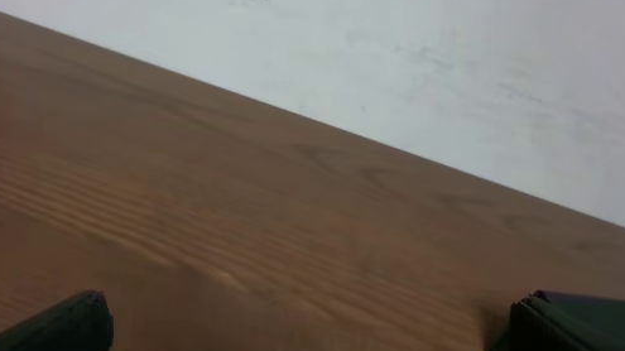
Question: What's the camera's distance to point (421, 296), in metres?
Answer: 0.388 m.

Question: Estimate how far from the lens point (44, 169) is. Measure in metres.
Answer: 0.377 m.

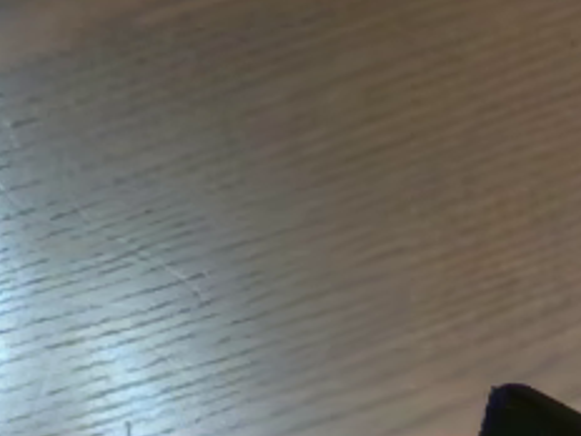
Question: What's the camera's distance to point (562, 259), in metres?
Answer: 0.274 m.

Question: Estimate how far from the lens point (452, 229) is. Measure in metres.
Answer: 0.257 m.

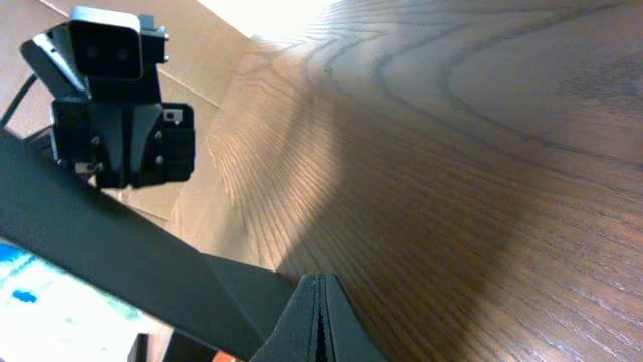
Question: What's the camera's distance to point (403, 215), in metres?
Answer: 0.224 m.

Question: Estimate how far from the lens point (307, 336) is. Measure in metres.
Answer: 0.061 m.

